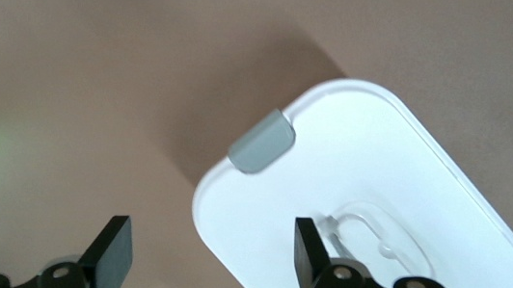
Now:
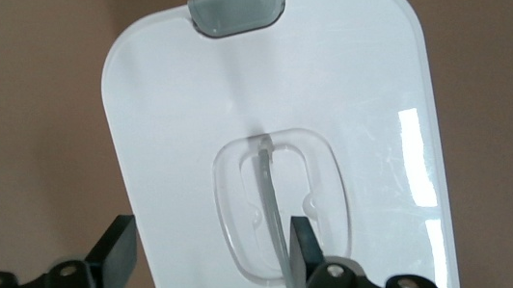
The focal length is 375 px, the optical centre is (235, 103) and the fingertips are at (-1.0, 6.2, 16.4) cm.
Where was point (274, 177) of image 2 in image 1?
[348, 242]
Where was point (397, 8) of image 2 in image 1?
[376, 96]
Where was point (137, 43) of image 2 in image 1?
[210, 201]
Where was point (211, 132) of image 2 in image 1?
[289, 232]
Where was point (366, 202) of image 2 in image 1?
[425, 230]
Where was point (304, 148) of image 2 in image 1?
[359, 212]
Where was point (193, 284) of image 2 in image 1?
out of view
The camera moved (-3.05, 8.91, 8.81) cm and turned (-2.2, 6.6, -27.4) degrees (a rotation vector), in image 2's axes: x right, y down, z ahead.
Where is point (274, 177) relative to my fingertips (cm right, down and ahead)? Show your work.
Same point in image 1: (348, 242)
Lens distortion: small
Without the rotation = (348, 242) rotated by (2.2, -6.6, 27.4) degrees = (232, 249)
Shift in y = 249 - 177 = 72 px
Pixels from centre = 249 - 103 = 146 px
Depth = (focal length * move down - pixels from centre * move ahead) / shift = (375 * 8.91 - 146 * 8.81) / 72 = (3341.25 - 1286.26) / 72 = 2054.99 / 72 = 28.5 cm
Right of the camera = (x - centre x) * depth / focal length = (274 - 235) * 28.5 / 375 = 3.0 cm
Down from the camera = (y - centre y) * depth / focal length = (177 - 103) * 28.5 / 375 = 5.6 cm
From the fingertips = (right, down, depth) - fingertips = (3.0, 5.6, 28.5) - (-1.0, 6.2, 16.4) = (4.0, -0.6, 12.1) cm
Would the fingertips close on that exact spot? no
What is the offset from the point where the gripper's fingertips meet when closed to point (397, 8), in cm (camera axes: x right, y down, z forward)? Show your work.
Same point in image 1: (376, 96)
Lens distortion: small
Without the rotation = (376, 96) rotated by (2.2, -6.6, 27.4) degrees = (321, 136)
Shift in y = 136 - 8 = 128 px
Pixels from centre = 136 - 103 = 33 px
Depth = (focal length * move down - pixels from centre * move ahead) / shift = (375 * 8.91 - 33 * 8.81) / 128 = (3341.25 - 290.73) / 128 = 3050.52 / 128 = 23.8 cm
Right of the camera = (x - centre x) * depth / focal length = (397 - 235) * 23.8 / 375 = 10.3 cm
Down from the camera = (y - centre y) * depth / focal length = (8 - 103) * 23.8 / 375 = -6.0 cm
From the fingertips = (right, down, depth) - fingertips = (10.3, -6.0, 23.8) - (-1.0, 6.2, 16.4) = (11.3, -12.2, 7.4) cm
Would the fingertips close on that exact spot? no
